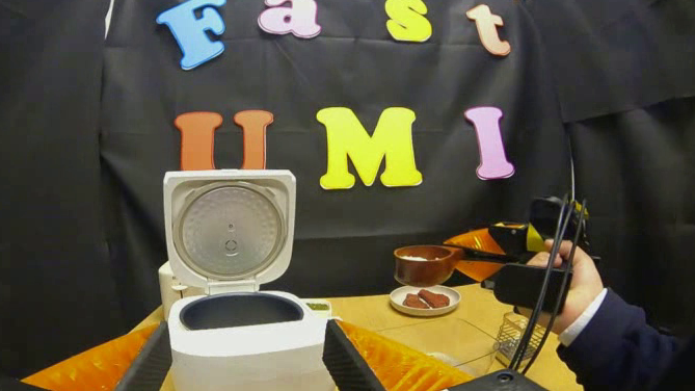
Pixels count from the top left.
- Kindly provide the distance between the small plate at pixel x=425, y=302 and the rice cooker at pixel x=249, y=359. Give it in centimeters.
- About 66.1 centimeters
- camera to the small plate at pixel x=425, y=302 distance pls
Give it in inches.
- About 33.7 inches
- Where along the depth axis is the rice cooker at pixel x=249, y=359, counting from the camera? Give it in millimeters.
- About 292 millimeters
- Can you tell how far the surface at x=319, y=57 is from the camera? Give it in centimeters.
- About 104.0 centimeters
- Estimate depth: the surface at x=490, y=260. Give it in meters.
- About 0.343 meters
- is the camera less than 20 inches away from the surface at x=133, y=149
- Nope
